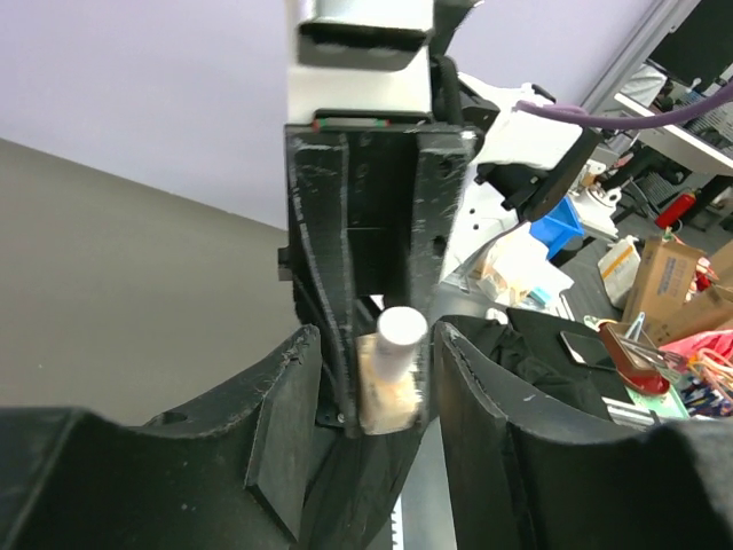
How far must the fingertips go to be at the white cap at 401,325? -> The gap is 0.009 m.
